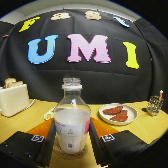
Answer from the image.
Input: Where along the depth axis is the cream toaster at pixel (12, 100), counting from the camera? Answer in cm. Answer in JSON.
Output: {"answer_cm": 24.3}
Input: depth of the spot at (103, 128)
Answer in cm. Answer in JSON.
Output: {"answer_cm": 9.5}
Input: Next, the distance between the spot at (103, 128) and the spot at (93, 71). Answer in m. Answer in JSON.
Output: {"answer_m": 0.512}
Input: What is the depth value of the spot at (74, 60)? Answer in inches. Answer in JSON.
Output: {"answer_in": 21.9}
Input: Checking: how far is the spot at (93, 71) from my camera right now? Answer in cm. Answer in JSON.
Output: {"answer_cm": 57.0}
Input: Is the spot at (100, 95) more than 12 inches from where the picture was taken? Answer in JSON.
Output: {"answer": true}
